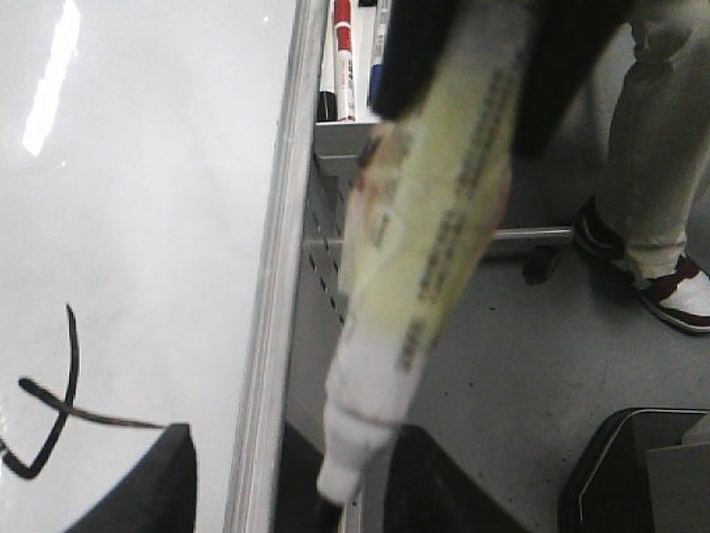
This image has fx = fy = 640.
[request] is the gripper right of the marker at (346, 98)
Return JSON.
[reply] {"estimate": false}
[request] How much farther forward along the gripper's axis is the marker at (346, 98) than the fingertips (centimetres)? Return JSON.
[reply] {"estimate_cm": 43.9}
